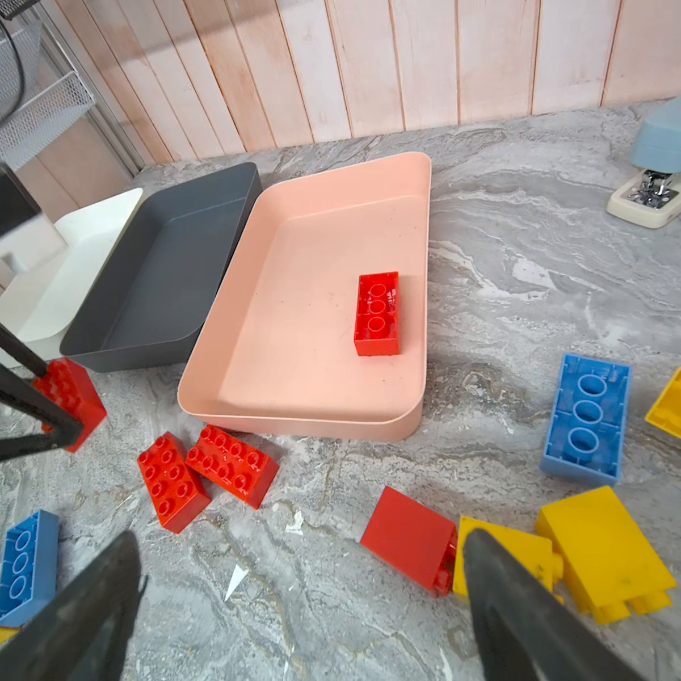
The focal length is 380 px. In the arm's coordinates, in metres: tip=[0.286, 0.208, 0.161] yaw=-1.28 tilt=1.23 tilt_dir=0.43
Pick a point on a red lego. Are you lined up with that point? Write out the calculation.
Red lego: pixel (412, 535)
Going straight down, the gripper lands at: (400, 626)
Gap right in the picture: about 0.016 m
Gap up in the picture: about 0.031 m
Picture right, in the arm's axes = (cos(yaw), sin(yaw)) = (cos(-1.28), sin(-1.28)) = (0.287, -0.958)
Picture up, in the arm's axes = (-sin(yaw), cos(yaw)) = (0.958, 0.287)
Move = gap right * picture right + gap up * picture up = 0.016 * (0.287, -0.958) + 0.031 * (0.958, 0.287) = (0.034, -0.006) m
Target = tip + move = (0.286, 0.208) + (0.034, -0.006) = (0.320, 0.202) m
Distance to move = sqrt(0.034^2 + (-0.006)^2) = 0.035 m
Lined up (within 0.02 m)? 0.035 >= 0.02, so no
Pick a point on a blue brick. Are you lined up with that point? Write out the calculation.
Blue brick: pixel (585, 436)
Going straight down, the gripper lands at: (400, 626)
Gap right in the picture: about 0.114 m
Gap up in the picture: about 0.069 m
Picture right, in the arm's axes = (cos(yaw), sin(yaw)) = (cos(-1.28), sin(-1.28)) = (0.287, -0.958)
Picture up, in the arm's axes = (-sin(yaw), cos(yaw)) = (0.958, 0.287)
Move = gap right * picture right + gap up * picture up = 0.114 * (0.287, -0.958) + 0.069 * (0.958, 0.287) = (0.099, -0.089) m
Target = tip + move = (0.286, 0.208) + (0.099, -0.089) = (0.385, 0.119) m
Distance to move = sqrt(0.099^2 + (-0.089)^2) = 0.133 m
Lined up (within 0.02 m)? 0.133 >= 0.02, so no
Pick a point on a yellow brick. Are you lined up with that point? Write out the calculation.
Yellow brick: pixel (616, 573)
Going straight down, the gripper lands at: (400, 626)
Gap right in the picture: about 0.097 m
Gap up in the picture: about 0.009 m
Picture right, in the arm's axes = (cos(yaw), sin(yaw)) = (cos(-1.28), sin(-1.28)) = (0.287, -0.958)
Picture up, in the arm's axes = (-sin(yaw), cos(yaw)) = (0.958, 0.287)
Move = gap right * picture right + gap up * picture up = 0.097 * (0.287, -0.958) + 0.009 * (0.958, 0.287) = (0.036, -0.090) m
Target = tip + move = (0.286, 0.208) + (0.036, -0.090) = (0.322, 0.118) m
Distance to move = sqrt(0.036^2 + (-0.090)^2) = 0.097 m
Lined up (within 0.02 m)? 0.097 >= 0.02, so no
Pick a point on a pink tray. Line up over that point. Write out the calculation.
Pink tray: pixel (276, 374)
Going straight down, the gripper lands at: (400, 626)
Gap right in the picture: about -0.073 m
Gap up in the picture: about 0.165 m
Picture right, in the arm's axes = (cos(yaw), sin(yaw)) = (cos(-1.28), sin(-1.28)) = (0.287, -0.958)
Picture up, in the arm's axes = (-sin(yaw), cos(yaw)) = (0.958, 0.287)
Move = gap right * picture right + gap up * picture up = -0.073 * (0.287, -0.958) + 0.165 * (0.958, 0.287) = (0.137, 0.117) m
Target = tip + move = (0.286, 0.208) + (0.137, 0.117) = (0.423, 0.325) m
Distance to move = sqrt(0.137^2 + 0.117^2) = 0.180 m
Lined up already (within 0.02 m)? 0.180 >= 0.02, so no
